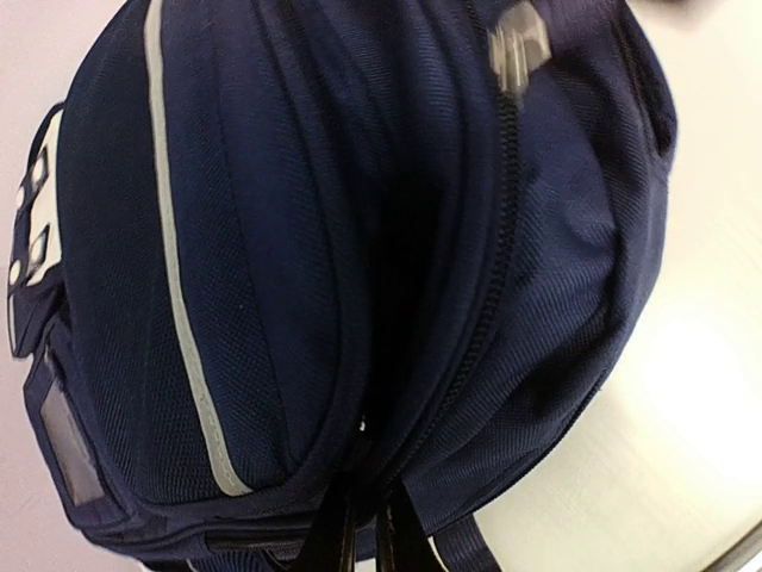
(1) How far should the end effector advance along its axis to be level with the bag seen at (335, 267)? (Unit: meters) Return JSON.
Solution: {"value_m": 0.041}
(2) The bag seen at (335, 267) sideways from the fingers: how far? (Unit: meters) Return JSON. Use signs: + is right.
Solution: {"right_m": -0.010}
